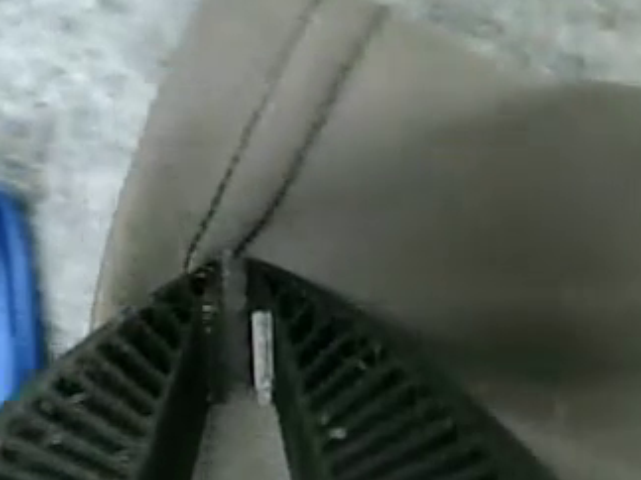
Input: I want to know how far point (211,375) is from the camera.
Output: ~0.120 m
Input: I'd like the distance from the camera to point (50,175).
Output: ~0.120 m
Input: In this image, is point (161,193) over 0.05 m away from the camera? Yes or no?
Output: yes
